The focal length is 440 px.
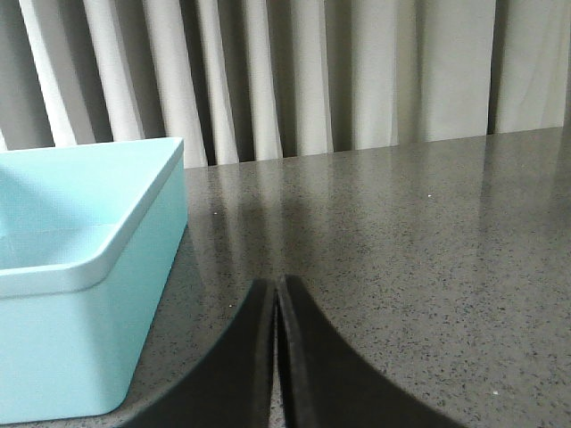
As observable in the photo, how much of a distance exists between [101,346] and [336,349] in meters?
0.215

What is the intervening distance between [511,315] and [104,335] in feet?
0.900

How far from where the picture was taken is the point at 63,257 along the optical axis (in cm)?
46.4

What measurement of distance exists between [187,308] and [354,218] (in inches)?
8.84

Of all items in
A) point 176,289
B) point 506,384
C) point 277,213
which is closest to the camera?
point 506,384

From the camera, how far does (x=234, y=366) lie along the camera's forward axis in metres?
0.072

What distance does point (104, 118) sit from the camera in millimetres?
757

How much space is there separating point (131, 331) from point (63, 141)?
1.729 ft

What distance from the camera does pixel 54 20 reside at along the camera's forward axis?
662 mm

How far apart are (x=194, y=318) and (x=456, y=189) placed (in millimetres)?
374

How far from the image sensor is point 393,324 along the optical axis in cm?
31.9

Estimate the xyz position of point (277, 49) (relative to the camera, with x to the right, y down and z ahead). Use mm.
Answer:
(-15, -243, 736)

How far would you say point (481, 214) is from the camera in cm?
48.5

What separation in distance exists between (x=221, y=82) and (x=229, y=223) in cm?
30.4

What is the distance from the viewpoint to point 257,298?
0.099 m

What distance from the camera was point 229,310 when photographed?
352 millimetres

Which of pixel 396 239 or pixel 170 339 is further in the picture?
pixel 396 239

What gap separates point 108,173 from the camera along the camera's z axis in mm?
512

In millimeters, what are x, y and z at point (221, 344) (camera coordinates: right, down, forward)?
(-12, 27, 80)

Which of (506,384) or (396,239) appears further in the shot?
(396,239)

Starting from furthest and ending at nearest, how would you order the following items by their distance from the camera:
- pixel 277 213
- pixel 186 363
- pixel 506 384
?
pixel 277 213 → pixel 186 363 → pixel 506 384

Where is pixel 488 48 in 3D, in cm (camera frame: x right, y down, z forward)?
(34.5, -24.9, 75.2)

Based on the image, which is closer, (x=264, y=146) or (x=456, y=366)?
(x=456, y=366)
